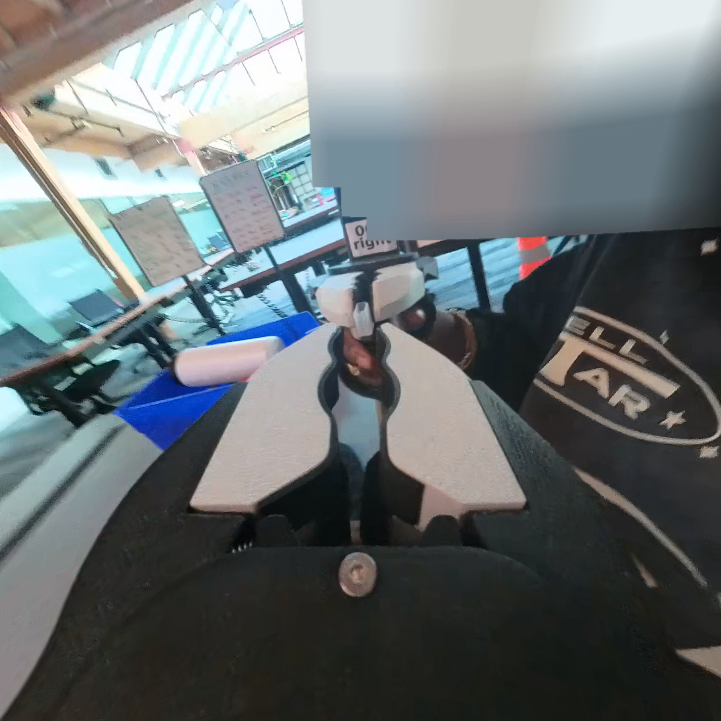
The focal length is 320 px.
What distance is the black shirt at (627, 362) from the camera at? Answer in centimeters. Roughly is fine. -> Approximately 21 cm.
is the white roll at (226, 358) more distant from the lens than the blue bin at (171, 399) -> yes
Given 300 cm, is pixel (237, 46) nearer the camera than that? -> no
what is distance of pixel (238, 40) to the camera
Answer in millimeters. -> 4302 mm or so.
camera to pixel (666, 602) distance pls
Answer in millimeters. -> I'd estimate 159 mm.
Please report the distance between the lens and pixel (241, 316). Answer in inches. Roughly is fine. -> 171 in.
